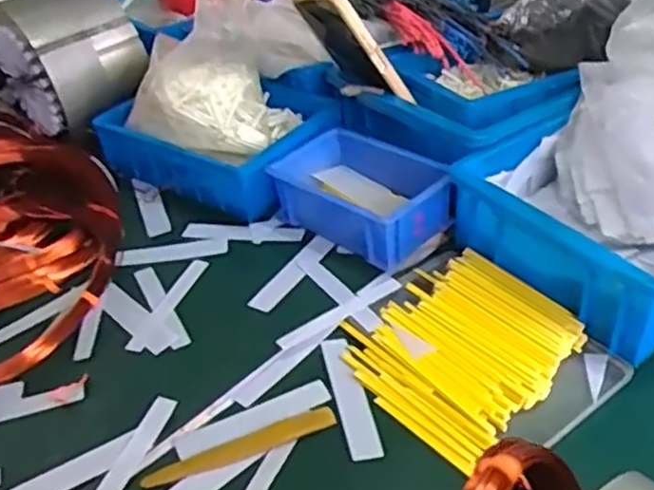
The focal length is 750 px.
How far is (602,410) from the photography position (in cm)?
49.3

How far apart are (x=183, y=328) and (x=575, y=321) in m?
0.30

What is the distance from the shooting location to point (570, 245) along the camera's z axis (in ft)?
1.68

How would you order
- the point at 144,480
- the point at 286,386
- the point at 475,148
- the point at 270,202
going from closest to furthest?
the point at 144,480 → the point at 286,386 → the point at 475,148 → the point at 270,202

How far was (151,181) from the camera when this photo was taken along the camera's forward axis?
74.4 cm

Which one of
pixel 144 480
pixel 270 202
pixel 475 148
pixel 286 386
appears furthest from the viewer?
pixel 270 202

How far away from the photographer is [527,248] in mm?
560

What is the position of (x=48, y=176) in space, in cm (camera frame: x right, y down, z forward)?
(-25.5, -6.3, 69.6)

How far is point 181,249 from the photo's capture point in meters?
0.67

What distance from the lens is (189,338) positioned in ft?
1.90

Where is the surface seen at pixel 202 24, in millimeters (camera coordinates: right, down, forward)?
(-114, -203, 699)

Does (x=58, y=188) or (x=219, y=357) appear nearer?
(x=219, y=357)

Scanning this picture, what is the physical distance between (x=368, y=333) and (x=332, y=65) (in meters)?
0.30

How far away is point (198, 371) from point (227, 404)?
3.5 cm

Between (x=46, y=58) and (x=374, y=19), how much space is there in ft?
1.08

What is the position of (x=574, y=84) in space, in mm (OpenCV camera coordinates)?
(221, -143, 662)

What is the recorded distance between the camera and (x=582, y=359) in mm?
529

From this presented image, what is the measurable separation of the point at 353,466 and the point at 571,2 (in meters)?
0.47

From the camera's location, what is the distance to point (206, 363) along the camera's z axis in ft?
1.80

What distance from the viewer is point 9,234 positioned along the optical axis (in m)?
0.69

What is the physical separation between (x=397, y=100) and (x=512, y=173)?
0.12m

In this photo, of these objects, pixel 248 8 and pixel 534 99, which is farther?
pixel 248 8
